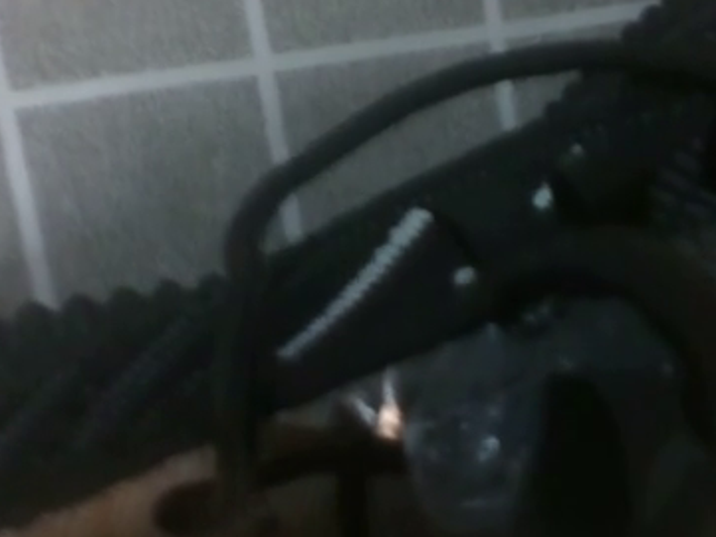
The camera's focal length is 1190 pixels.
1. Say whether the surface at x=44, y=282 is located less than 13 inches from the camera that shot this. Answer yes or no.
yes
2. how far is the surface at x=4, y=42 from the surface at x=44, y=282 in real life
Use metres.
Measured in 3D, the distance from the surface at x=44, y=282 to the surface at x=4, y=42 is 0.036 metres.
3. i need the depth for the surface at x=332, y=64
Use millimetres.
Seen from the camera, the surface at x=332, y=64 lies at a depth of 189 millimetres.
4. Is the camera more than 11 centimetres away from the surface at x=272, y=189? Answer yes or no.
yes
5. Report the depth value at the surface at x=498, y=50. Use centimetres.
Seen from the camera, the surface at x=498, y=50 lies at a depth of 19.5 centimetres.
